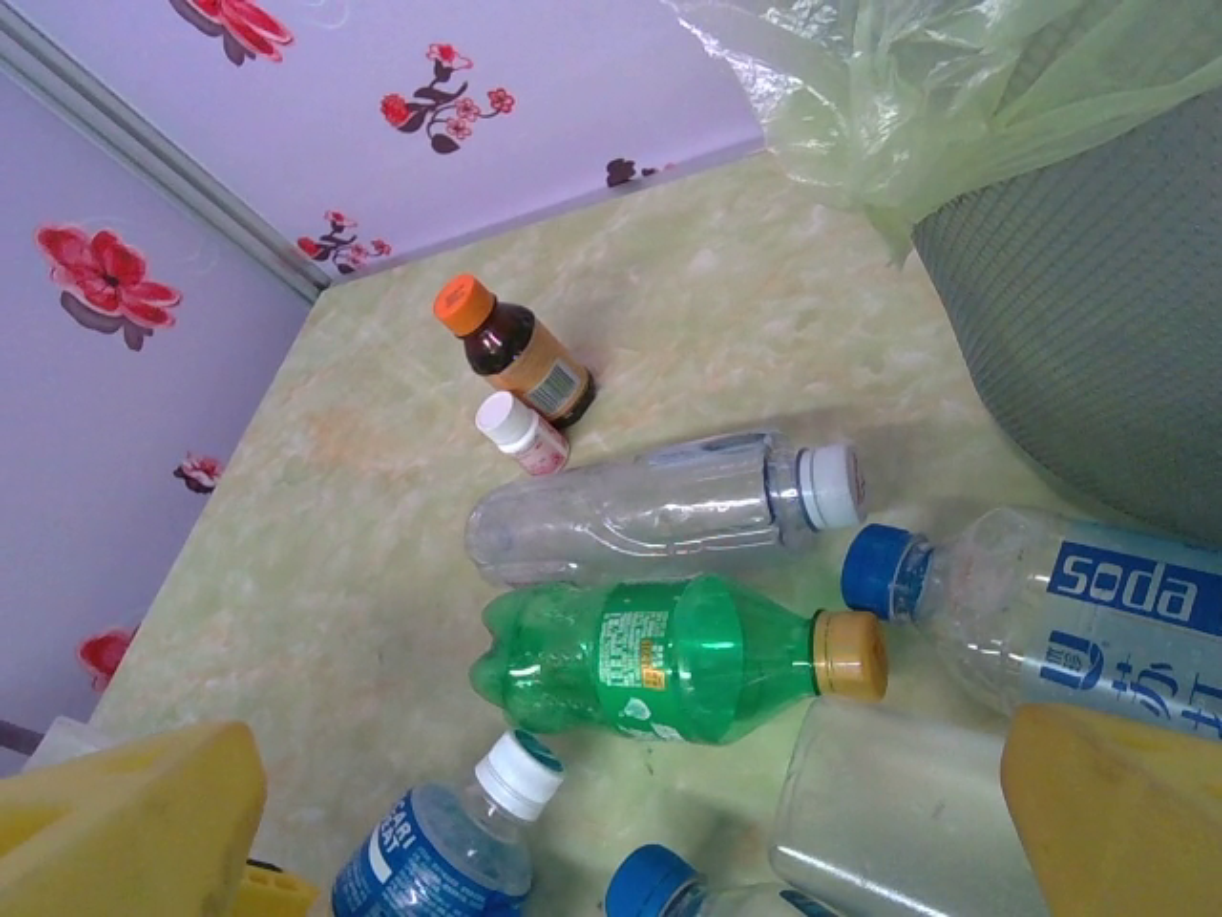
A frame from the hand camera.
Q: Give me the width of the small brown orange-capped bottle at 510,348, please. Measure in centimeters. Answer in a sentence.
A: A gripper closing on the small brown orange-capped bottle at 510,348 needs an opening of about 4.0 centimeters.
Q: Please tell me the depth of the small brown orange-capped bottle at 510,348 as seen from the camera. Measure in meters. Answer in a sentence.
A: The small brown orange-capped bottle at 510,348 sits 0.387 meters from the camera.
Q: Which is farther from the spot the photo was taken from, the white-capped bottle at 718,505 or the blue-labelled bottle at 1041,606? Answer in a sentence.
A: Of the two, the white-capped bottle at 718,505 and the blue-labelled bottle at 1041,606, the farther is the white-capped bottle.
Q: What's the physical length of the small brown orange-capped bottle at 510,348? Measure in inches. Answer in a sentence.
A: The estimated length of the small brown orange-capped bottle at 510,348 is 4.0 inches.
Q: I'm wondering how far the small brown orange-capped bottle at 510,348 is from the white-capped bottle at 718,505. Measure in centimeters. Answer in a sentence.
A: The real-world distance between the white-capped bottle at 718,505 and the small brown orange-capped bottle at 510,348 is approximately 15.8 centimeters.
